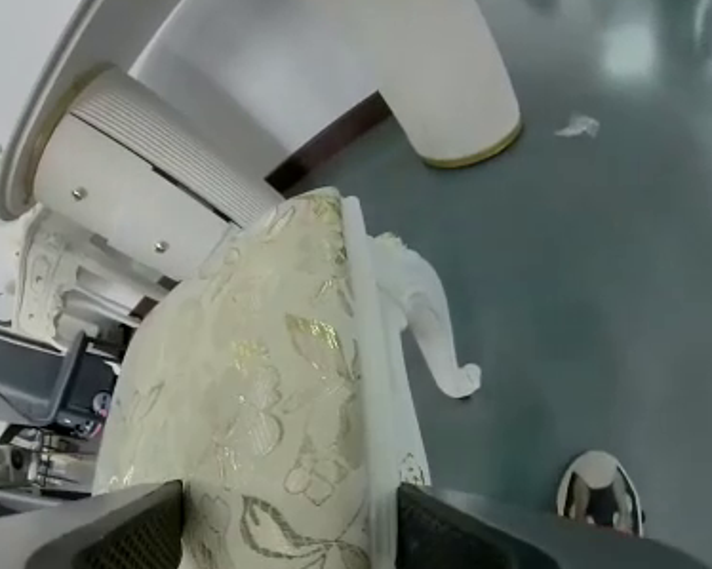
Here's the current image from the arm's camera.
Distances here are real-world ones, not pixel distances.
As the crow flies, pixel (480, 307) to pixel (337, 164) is 72.6 cm.
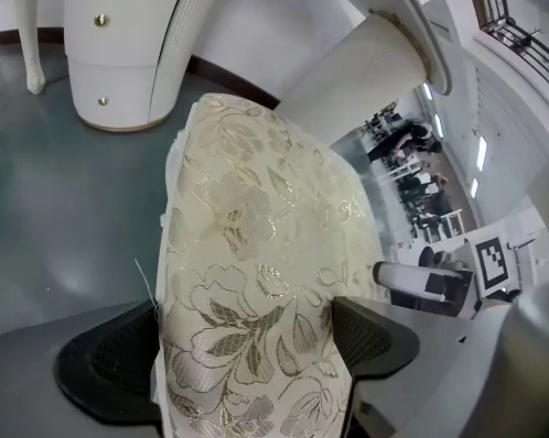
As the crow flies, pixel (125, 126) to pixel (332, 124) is 69.9 cm.
